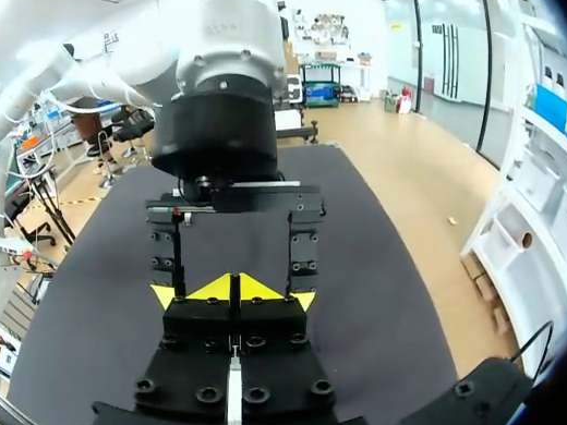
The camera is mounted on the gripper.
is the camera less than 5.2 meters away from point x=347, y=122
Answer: yep
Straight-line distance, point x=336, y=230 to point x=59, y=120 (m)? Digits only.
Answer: 3.90
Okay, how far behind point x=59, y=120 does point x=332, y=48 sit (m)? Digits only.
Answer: 1.12
